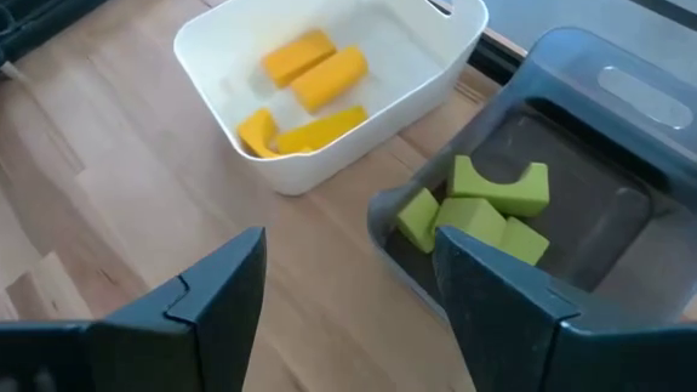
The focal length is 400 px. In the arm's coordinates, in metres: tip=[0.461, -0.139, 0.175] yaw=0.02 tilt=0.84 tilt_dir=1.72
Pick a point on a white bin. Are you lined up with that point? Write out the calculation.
White bin: pixel (455, 28)
Where the gripper would land if lowered straight down: (370, 321)
Error right in the image ≈ 0.077 m
Error up in the image ≈ 0.202 m
Image right, in the arm's axes = (cos(yaw), sin(yaw)) = (cos(0.02), sin(0.02)) = (1.000, 0.020)
Image up, in the arm's axes = (-sin(yaw), cos(yaw)) = (-0.020, 1.000)
Move = error right × image right + error up × image up = 0.077 × (1.000, 0.020) + 0.202 × (-0.020, 1.000) = (0.073, 0.204) m
Target = tip + move = (0.461, -0.139) + (0.073, 0.204) = (0.534, 0.065) m
Length of the move = √(0.073² + 0.204²) = 0.217 m
Lined up (within 0.02 m)? 0.217 ≥ 0.02, so no
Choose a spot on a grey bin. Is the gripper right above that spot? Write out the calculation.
Grey bin: pixel (600, 90)
Where the gripper would land if lowered straight down: (370, 321)
Error right in the image ≈ 0.164 m
Error up in the image ≈ 0.139 m
Image right, in the arm's axes = (cos(yaw), sin(yaw)) = (cos(0.02), sin(0.02)) = (1.000, 0.020)
Image up, in the arm's axes = (-sin(yaw), cos(yaw)) = (-0.020, 1.000)
Move = error right × image right + error up × image up = 0.164 × (1.000, 0.020) + 0.139 × (-0.020, 1.000) = (0.161, 0.142) m
Target = tip + move = (0.461, -0.139) + (0.161, 0.142) = (0.622, 0.003) m
Length of the move = √(0.161² + 0.142²) = 0.215 m
Lined up (within 0.02 m)? 0.215 ≥ 0.02, so no
